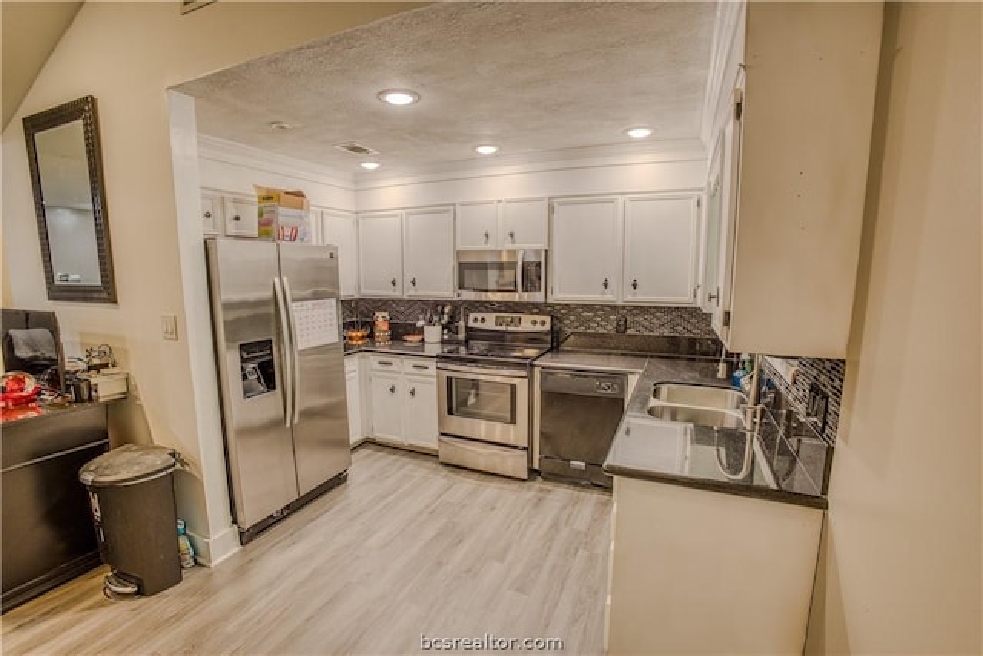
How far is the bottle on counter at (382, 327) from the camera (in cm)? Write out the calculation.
Opposite edges: (382, 311), (382, 343)
Physical size ≈ 30.7 cm
Apparent size = 343 − 311 = 32 px
Focal length ≈ 440 px
Depth = focal length × physical size / apparent size = 440 × 30.7 / 32 = 422.1 cm
